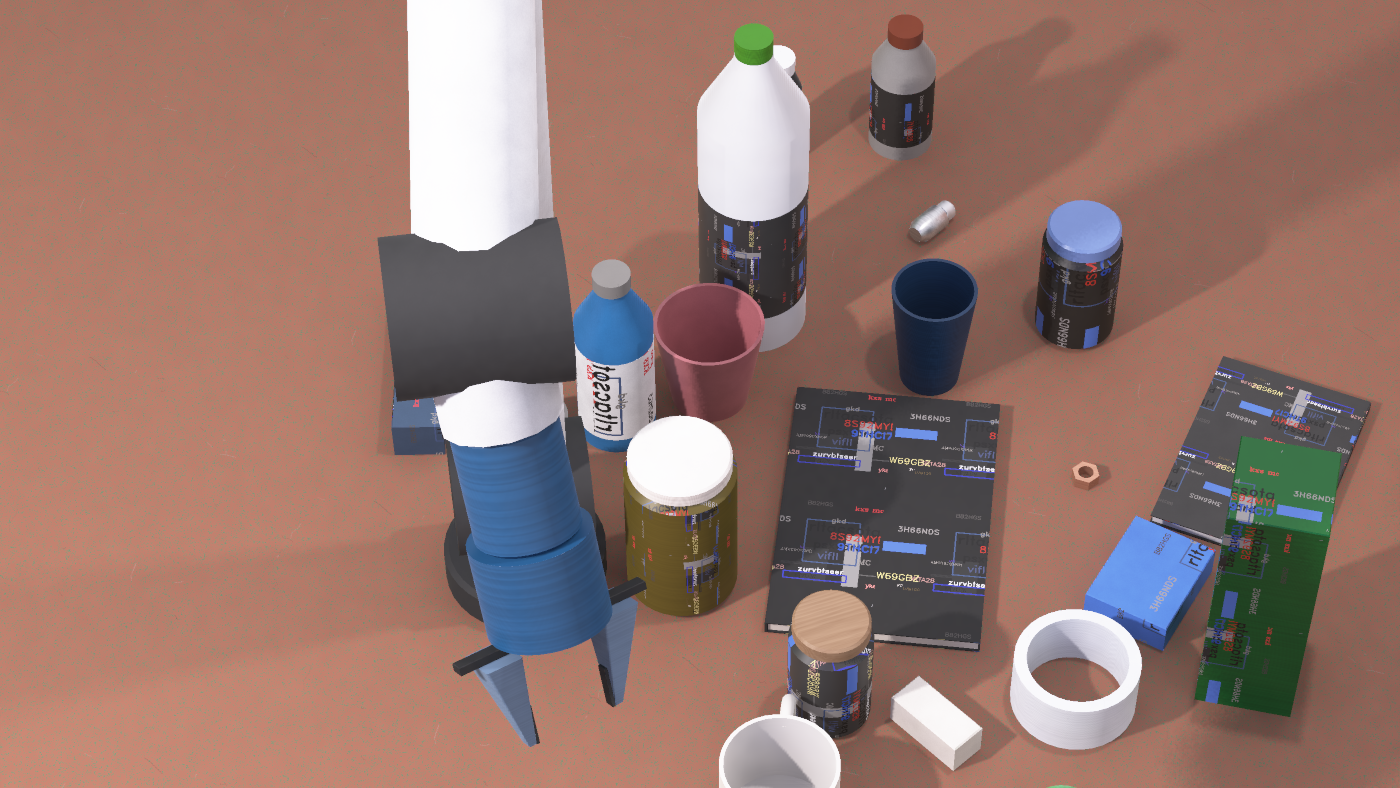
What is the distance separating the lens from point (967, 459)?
8.458 feet

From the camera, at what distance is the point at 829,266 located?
2733 millimetres

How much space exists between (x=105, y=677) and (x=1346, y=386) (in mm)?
1018

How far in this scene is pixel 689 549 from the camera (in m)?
2.424

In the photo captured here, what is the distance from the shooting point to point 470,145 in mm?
1832

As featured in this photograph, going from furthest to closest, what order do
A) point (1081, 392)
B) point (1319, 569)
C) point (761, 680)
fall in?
point (1081, 392)
point (761, 680)
point (1319, 569)

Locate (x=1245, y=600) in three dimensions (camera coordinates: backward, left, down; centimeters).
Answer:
(-233.5, -39.3, 14.9)

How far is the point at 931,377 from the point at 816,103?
356 millimetres

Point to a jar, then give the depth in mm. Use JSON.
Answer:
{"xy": [1079, 274], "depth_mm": 2595}

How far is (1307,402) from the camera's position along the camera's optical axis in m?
2.617

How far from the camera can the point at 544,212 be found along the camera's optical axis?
2.168 meters

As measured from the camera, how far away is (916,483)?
2562mm

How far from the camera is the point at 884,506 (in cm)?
254.7

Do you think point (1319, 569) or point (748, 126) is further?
point (748, 126)

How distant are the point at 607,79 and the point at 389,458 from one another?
1.537ft

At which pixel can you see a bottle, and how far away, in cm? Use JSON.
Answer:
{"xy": [614, 359], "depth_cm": 251.7}

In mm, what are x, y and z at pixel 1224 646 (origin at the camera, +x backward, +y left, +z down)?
(-2381, -385, 185)

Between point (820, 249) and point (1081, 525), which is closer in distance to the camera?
point (1081, 525)

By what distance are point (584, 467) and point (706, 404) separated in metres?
0.219
